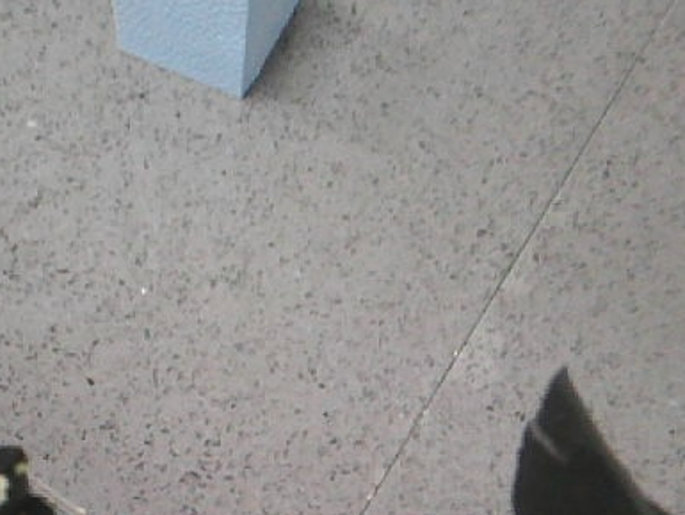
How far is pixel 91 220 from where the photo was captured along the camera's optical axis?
0.33 metres

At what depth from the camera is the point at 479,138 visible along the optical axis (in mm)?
380

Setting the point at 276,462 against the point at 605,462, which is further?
the point at 276,462

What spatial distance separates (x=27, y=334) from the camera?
305mm

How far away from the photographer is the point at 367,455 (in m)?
0.30

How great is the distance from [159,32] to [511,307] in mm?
178

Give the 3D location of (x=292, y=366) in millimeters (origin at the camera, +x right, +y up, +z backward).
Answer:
(-18, -39, -315)

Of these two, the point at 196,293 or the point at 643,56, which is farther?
the point at 643,56

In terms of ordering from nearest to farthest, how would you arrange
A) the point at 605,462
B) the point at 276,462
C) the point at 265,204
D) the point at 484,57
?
the point at 605,462, the point at 276,462, the point at 265,204, the point at 484,57

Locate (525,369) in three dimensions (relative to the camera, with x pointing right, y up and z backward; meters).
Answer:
(0.066, -0.041, -0.328)

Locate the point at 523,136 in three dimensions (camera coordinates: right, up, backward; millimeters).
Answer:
(77, 51, -384)

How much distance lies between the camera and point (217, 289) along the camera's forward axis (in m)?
0.33

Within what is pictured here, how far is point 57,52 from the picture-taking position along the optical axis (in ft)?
1.21

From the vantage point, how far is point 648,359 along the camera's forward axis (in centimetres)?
33.8

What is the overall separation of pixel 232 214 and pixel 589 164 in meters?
0.15

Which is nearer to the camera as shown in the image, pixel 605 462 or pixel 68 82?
pixel 605 462

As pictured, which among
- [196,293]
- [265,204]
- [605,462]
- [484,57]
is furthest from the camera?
[484,57]

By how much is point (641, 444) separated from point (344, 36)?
0.21m

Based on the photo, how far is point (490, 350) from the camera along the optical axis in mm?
330

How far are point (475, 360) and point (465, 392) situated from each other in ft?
0.04

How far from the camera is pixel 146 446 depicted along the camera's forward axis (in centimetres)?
29.2

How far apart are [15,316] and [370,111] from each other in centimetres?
17.0

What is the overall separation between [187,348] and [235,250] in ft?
0.15
